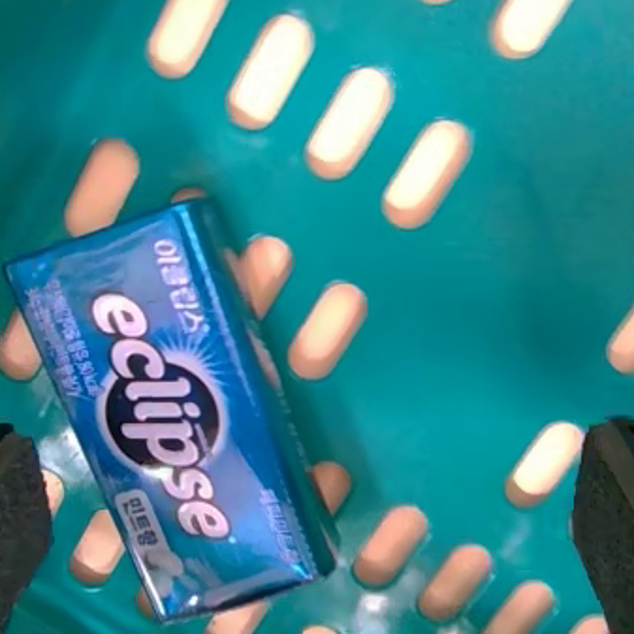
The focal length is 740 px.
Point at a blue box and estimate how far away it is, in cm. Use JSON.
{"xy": [143, 328], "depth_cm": 13.5}
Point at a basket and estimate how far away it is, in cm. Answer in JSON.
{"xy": [544, 187], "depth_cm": 14.7}
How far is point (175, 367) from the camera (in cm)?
13.7
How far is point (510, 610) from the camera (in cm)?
17.5
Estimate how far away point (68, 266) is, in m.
0.132
